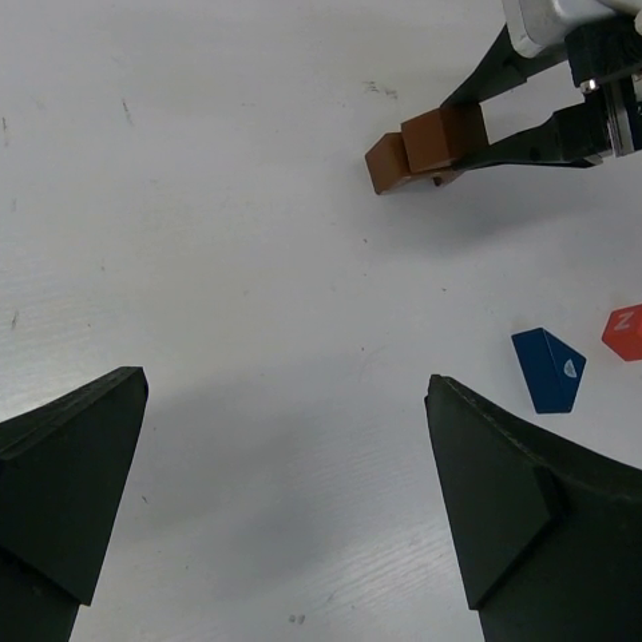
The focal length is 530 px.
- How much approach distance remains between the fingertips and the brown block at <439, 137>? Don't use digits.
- Nineteen centimetres.
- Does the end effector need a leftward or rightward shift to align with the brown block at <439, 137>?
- Right.
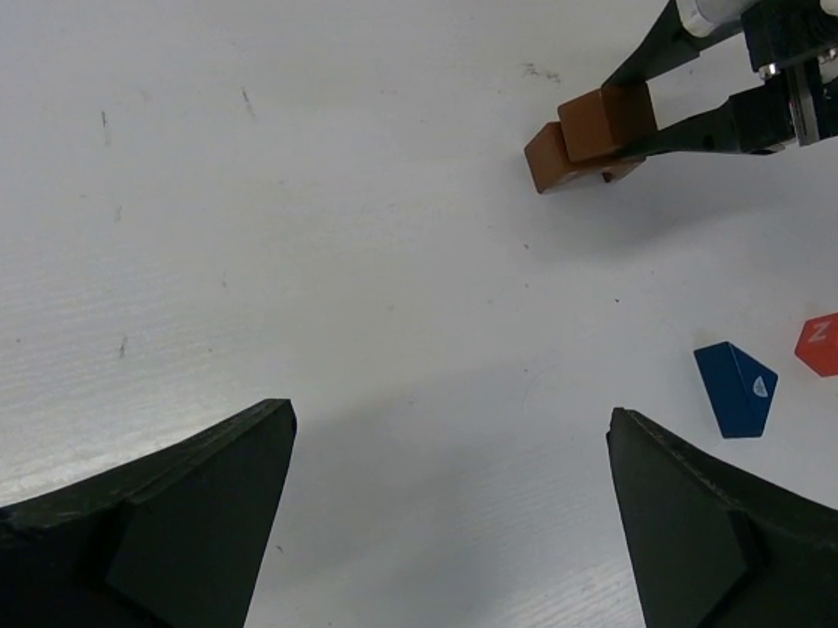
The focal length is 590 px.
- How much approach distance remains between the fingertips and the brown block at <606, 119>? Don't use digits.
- Twenty centimetres.
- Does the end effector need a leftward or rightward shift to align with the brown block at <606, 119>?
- Right.
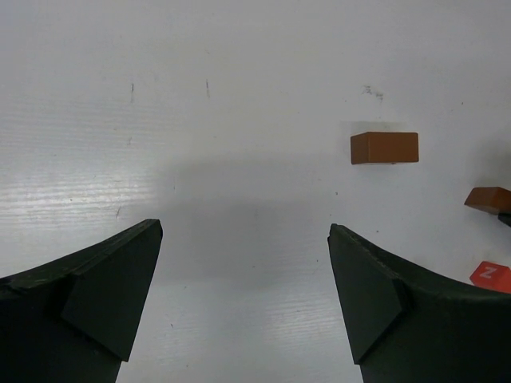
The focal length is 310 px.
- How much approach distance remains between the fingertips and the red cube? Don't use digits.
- Seven centimetres.
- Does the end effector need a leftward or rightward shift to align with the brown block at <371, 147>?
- Right.
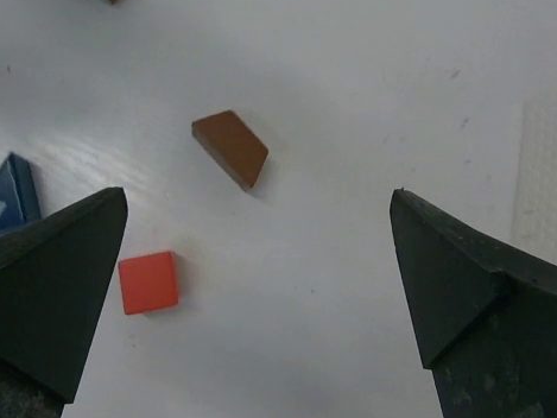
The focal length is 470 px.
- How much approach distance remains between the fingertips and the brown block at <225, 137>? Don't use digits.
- Ten centimetres.
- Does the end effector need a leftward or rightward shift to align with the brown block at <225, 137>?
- Left.
